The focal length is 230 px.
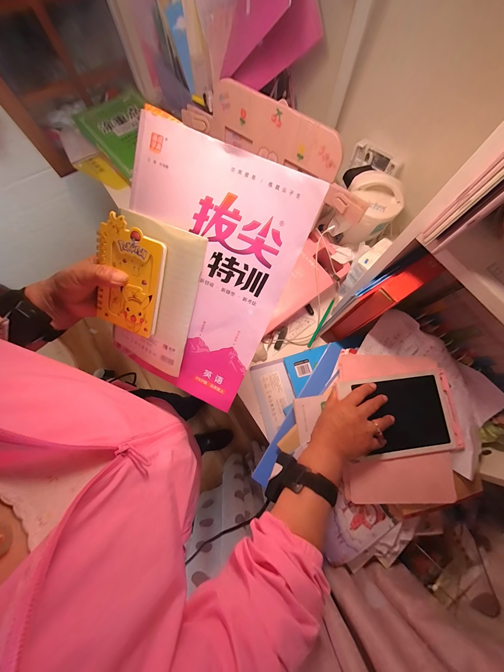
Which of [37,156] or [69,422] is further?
[37,156]

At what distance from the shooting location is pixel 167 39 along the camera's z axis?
61.7cm

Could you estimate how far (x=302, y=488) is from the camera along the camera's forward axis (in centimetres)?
30.6

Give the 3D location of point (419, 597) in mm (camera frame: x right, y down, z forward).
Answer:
(274, 428, 379)

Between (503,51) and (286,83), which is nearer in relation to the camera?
(503,51)

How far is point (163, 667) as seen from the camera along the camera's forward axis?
0.532ft

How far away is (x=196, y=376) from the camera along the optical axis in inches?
12.88

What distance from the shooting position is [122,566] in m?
0.169

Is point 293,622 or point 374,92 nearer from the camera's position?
point 293,622

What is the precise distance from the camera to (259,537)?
0.870 ft

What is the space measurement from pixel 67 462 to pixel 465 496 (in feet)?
2.072

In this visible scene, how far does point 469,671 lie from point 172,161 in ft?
2.214

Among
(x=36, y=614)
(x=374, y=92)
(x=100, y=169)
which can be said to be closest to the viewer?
(x=36, y=614)

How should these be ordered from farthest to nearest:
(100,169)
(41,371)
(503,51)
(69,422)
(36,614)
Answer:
(100,169), (503,51), (41,371), (69,422), (36,614)

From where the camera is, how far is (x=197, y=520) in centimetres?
90.4

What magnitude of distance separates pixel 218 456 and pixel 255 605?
1109 millimetres

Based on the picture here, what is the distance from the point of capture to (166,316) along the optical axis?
295 mm

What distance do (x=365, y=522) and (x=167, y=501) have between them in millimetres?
384

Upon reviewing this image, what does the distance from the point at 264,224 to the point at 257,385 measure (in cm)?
36.5

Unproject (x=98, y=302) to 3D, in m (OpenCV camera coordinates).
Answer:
(-0.203, -0.044, 0.305)

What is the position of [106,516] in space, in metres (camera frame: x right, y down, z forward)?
(-0.112, 0.139, 0.178)

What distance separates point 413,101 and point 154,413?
728 mm

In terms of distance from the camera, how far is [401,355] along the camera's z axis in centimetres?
45.6
